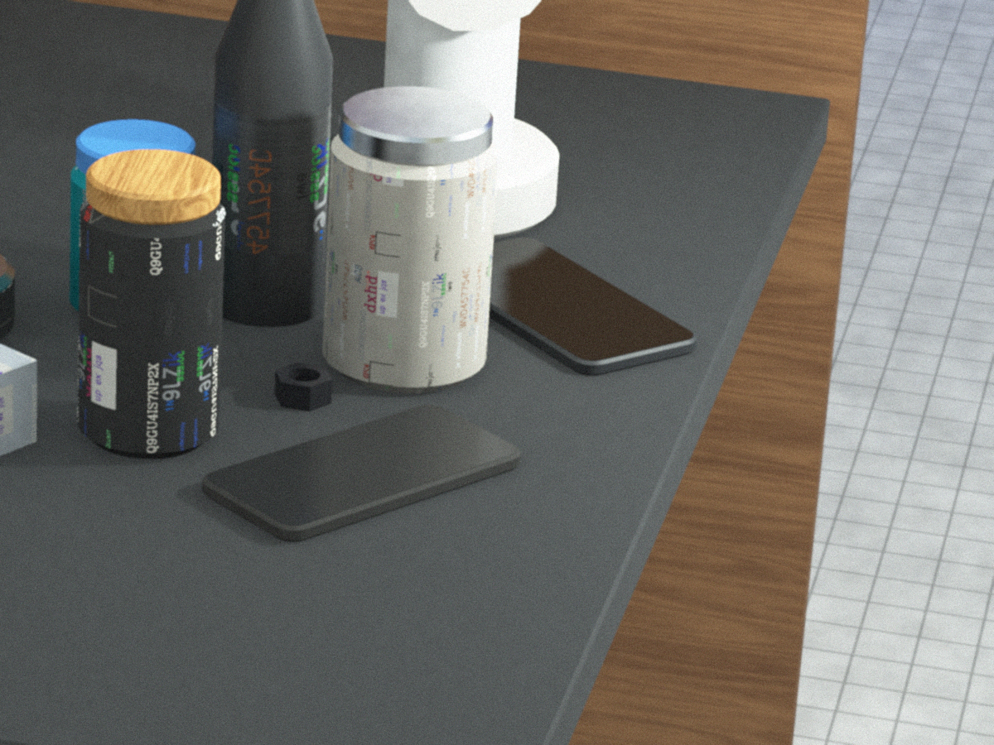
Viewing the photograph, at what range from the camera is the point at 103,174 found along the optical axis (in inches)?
68.79

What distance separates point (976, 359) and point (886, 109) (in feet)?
2.19

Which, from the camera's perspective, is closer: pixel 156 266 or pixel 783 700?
pixel 156 266

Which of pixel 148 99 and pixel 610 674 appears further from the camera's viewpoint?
pixel 610 674

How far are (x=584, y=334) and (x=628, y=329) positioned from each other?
0.083ft

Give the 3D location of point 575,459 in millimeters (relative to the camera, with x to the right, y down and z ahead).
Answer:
(38, 42, 1811)

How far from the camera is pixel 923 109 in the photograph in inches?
160.36

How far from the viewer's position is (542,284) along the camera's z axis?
1.99m

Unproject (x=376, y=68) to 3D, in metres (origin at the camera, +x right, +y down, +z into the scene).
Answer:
(-0.074, -0.188, 2.308)

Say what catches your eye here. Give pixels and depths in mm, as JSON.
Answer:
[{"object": "nut", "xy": [303, 386], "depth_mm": 1839}, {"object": "jar", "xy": [150, 303], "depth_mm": 1745}]

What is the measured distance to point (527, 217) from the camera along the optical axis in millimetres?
2069

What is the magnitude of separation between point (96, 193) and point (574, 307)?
322 mm

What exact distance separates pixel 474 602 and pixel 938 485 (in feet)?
5.20

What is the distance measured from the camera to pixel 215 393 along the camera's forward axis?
5.874 ft

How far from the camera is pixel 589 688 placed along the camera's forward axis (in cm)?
165.3

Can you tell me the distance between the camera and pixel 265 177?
6.238 feet

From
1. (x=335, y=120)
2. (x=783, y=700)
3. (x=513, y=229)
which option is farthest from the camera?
(x=783, y=700)

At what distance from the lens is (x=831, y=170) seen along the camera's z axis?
2.39 metres
